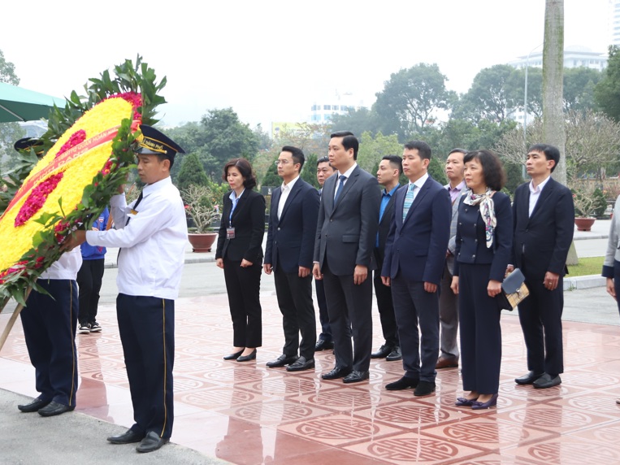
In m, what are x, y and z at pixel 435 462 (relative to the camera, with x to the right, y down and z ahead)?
(0.69, 1.27, 4.41)

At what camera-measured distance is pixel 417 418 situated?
5.38m

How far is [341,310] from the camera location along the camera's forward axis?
22.0ft

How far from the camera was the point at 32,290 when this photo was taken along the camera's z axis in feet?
17.8

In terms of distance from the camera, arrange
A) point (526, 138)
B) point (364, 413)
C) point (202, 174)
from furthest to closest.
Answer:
point (526, 138) → point (202, 174) → point (364, 413)

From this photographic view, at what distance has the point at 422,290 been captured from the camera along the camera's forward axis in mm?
6089

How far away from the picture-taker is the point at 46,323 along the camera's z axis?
18.0 ft

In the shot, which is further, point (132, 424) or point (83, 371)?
point (83, 371)

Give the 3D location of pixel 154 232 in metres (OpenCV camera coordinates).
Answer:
(-0.92, 0.00, 4.74)

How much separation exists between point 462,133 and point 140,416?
56044mm

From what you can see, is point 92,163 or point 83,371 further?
point 83,371

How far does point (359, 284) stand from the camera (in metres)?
6.46

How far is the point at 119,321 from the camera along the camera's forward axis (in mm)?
4861

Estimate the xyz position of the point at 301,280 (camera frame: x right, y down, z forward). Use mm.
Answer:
(-72, 423, 7129)

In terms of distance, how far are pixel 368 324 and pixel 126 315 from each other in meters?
2.34

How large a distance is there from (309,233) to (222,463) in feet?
10.1

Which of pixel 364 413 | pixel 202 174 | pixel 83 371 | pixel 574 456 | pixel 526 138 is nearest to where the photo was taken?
pixel 574 456

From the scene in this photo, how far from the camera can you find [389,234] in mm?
6413

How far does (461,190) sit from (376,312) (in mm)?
3777

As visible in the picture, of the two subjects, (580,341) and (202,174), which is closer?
(580,341)

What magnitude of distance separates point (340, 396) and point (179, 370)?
165 cm

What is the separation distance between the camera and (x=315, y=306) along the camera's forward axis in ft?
37.3

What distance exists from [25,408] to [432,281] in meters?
3.01
